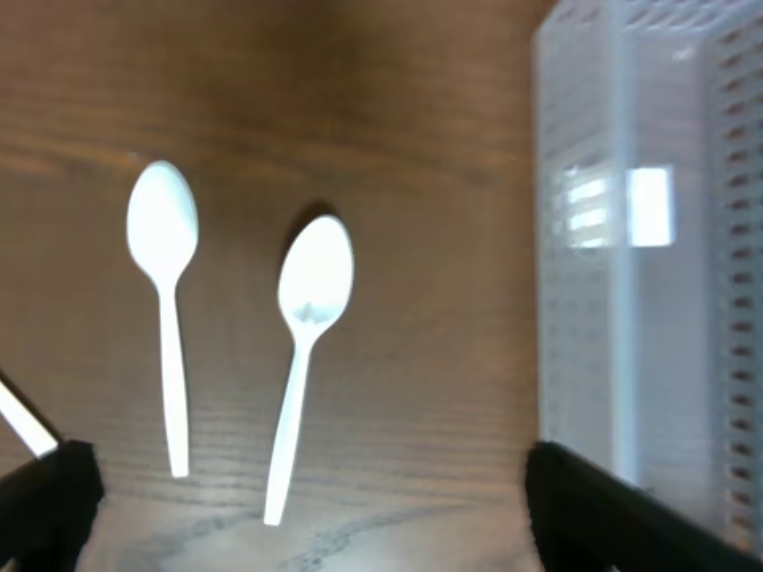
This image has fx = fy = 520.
To shove the white basket at pixel (x=674, y=77) toward the middle of the image, which side of it do you press on, left or right?
Answer: right
Suppose two copies of the white basket at pixel (x=674, y=77) slid sideways at the same speed in opposite directions. Which way, left or right, is the one that exits the photo last going?
Answer: left
